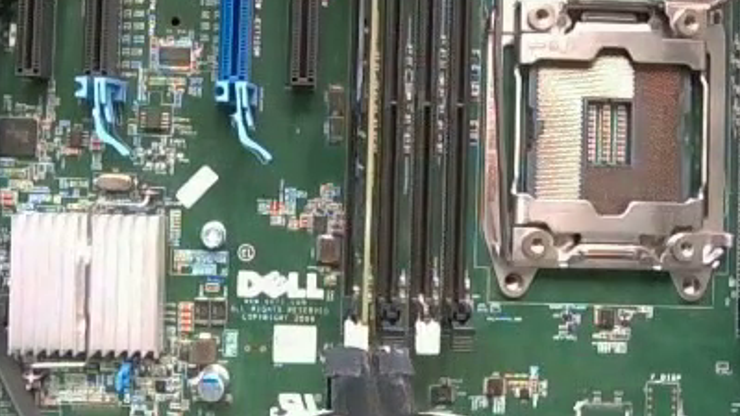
Let's figure out how wide the heatsink at column 86, row 270 is. Answer in centimeters. Return JSON. Answer: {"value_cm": 4.5}
i need the depth for the heatsink at column 86, row 270
Answer in centimeters. Return JSON. Answer: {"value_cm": 21.5}
What distance is the motherboard from the camera at in centimeters? Return JSON. Answer: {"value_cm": 22.4}
